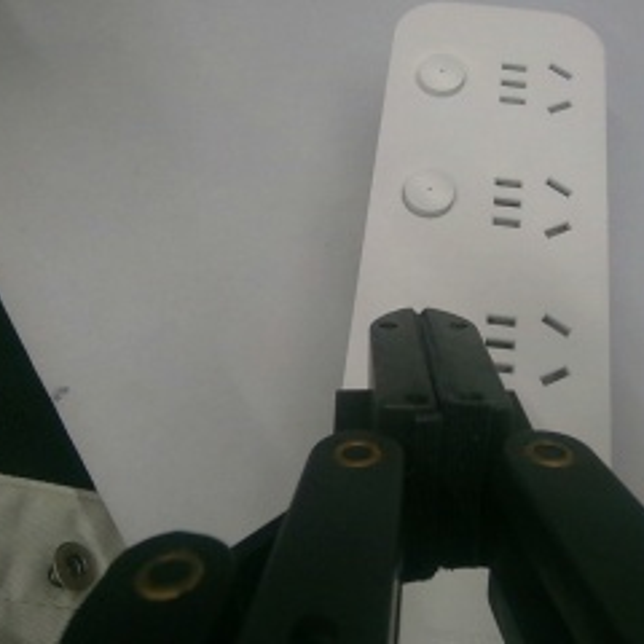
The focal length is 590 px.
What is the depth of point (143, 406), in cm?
17.8
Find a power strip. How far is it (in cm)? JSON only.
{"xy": [484, 229], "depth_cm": 16.3}
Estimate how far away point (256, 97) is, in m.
0.217
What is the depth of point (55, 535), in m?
0.200
